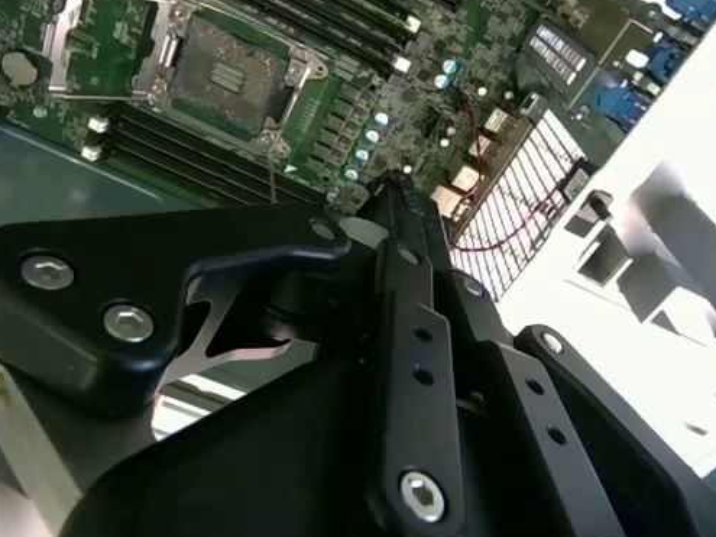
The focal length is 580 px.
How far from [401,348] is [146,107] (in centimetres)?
31.2

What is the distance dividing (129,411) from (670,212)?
397 millimetres

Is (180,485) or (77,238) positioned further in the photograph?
(77,238)

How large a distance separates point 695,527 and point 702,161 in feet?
1.152

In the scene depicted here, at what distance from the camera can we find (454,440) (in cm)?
7.6

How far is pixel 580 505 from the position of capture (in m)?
0.074

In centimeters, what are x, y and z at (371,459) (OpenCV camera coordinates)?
(0.2, 2.3, 6.8)

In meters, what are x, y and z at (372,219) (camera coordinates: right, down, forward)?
(0.004, -0.013, 0.153)

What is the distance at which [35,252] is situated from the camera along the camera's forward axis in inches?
3.10

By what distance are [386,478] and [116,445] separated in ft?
0.112

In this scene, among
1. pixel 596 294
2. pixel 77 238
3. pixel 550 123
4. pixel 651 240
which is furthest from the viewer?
pixel 596 294

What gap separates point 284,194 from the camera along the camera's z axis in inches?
14.87

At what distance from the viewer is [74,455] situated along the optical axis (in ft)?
0.225

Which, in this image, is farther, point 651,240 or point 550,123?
point 651,240

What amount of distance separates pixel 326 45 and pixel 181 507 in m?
0.305

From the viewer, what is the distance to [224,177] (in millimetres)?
370

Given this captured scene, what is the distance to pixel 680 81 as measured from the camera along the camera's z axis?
0.182m

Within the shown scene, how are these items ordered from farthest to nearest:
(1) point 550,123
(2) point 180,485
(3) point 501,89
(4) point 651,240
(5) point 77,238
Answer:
(4) point 651,240 → (3) point 501,89 → (1) point 550,123 → (5) point 77,238 → (2) point 180,485

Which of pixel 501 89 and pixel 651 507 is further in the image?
pixel 501 89

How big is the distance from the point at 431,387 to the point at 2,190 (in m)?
0.313

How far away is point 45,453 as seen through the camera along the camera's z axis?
7.0 cm

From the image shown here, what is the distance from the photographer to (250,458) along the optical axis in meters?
0.069

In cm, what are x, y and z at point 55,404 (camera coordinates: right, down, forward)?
(-3.8, 1.7, 7.3)
